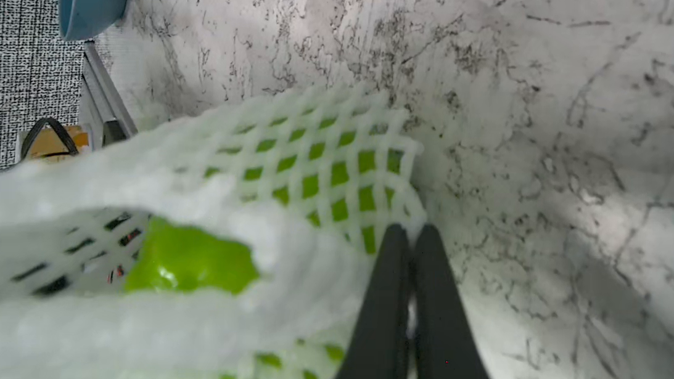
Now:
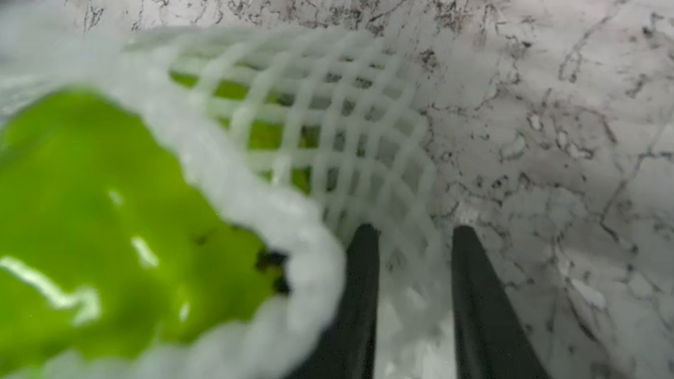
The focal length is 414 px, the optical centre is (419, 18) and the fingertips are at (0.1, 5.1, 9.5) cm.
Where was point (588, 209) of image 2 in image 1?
[602, 253]
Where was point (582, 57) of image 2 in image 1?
[587, 103]
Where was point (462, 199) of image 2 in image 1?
[490, 233]
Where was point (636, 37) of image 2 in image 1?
[638, 84]
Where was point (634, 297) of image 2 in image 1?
[649, 342]
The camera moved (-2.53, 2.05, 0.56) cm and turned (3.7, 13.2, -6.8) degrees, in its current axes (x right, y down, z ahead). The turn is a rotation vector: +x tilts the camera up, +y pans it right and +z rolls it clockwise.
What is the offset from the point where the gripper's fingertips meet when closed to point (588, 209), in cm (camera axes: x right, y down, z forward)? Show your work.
Same point in image 1: (602, 253)
Lens distortion: small
Without the rotation = (602, 253) rotated by (-3.7, -13.2, 6.8) degrees = (473, 287)
Disparity in x = 473 - 588 = -115 px
Pixels from centre = 473 - 419 = 54 px
Depth = (focal length * move right - pixels from centre * move ahead) / disparity = (414 * (-2.53) - 54 * 0.56) / (-115) = (-1047.42 - 30.24) / (-115) = -1077.66 / (-115) = 9.4 cm
Right of the camera ~ 3.8 cm
Down from the camera ~ 4.1 cm
Offset = (right, down, depth) - fingertips = (3.8, 4.1, 9.4) - (0.1, 5.1, 9.5) = (3.7, -1.0, -0.1) cm
Would closing now pinch that exact spot? maybe
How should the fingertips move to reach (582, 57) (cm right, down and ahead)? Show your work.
Same point in image 1: (587, 103)
Lens distortion: small
Without the rotation = (587, 103) rotated by (-3.7, -13.2, 6.8) degrees = (474, 138)
Disparity in x = 474 - 582 = -108 px
Pixels from centre = 474 - 419 = 55 px
Depth = (focal length * move right - pixels from centre * move ahead) / disparity = (414 * (-2.53) - 55 * 0.56) / (-108) = (-1047.42 - 30.8) / (-108) = -1078.22 / (-108) = 10.0 cm
Right of the camera = (x - centre x) * depth / focal length = (582 - 419) * 10.0 / 414 = 3.9 cm
Down from the camera = (y - centre y) * depth / focal length = (57 - 18) * 10.0 / 414 = 0.9 cm
Offset = (right, down, depth) - fingertips = (3.9, 0.9, 10.0) - (0.1, 5.1, 9.5) = (3.8, -4.2, 0.5) cm
Would closing now pinch that exact spot? no
